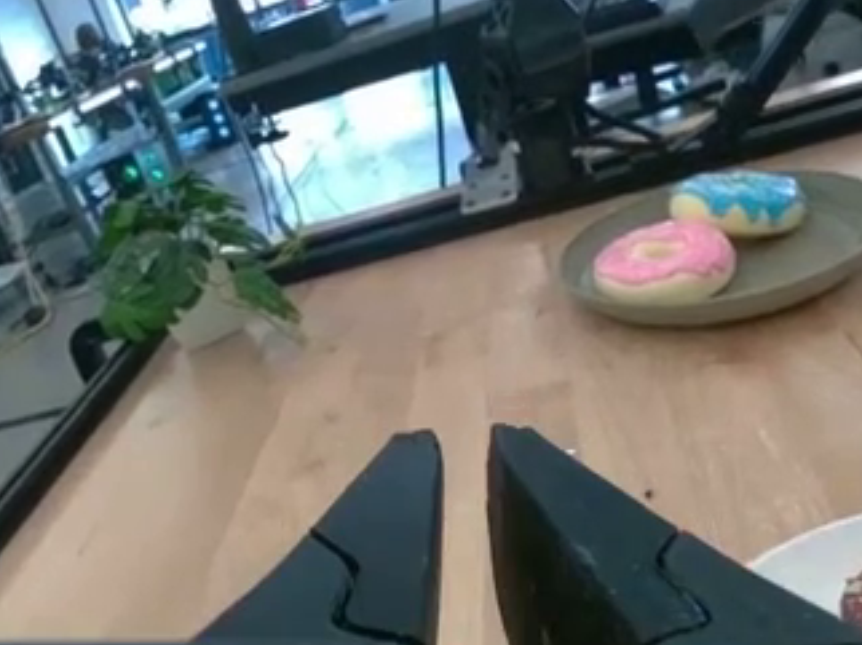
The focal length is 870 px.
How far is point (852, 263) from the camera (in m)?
0.434
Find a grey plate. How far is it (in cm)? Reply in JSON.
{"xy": [852, 231], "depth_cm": 48.0}
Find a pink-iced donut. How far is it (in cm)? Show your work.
Location: (665, 255)
Opposite edges: (592, 260), (737, 260)
Apparent span = 737 - 592 = 145 px
Real span ≈ 8.1 cm
Depth = focal length × real span / apparent span = 870 × 8.1 / 145 = 48.6 cm
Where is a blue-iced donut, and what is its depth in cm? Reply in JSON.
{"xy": [740, 204], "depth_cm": 50.2}
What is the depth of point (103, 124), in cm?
387.5
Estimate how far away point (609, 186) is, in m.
0.676
